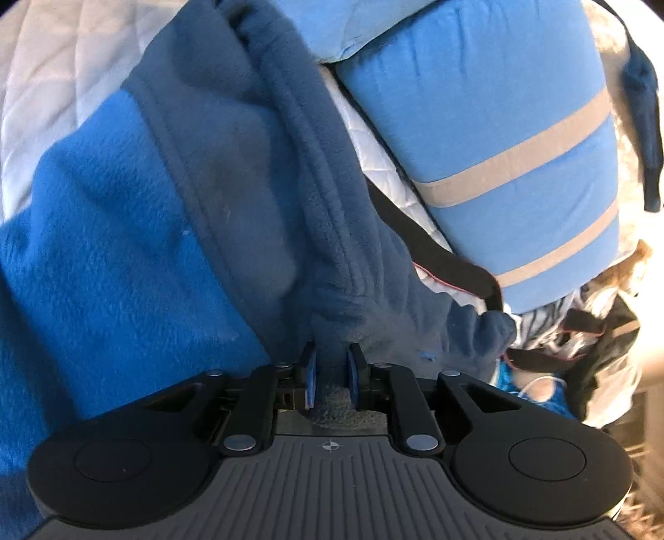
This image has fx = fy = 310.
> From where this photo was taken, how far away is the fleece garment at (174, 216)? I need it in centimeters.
11.1 cm
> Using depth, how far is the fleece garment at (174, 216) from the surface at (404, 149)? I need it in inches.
10.7 in
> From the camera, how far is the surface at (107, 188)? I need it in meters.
0.093 m
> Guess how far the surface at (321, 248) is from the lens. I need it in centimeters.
13.6 cm
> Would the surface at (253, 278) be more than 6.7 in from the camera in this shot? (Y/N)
N
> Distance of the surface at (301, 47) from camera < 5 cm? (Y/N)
N
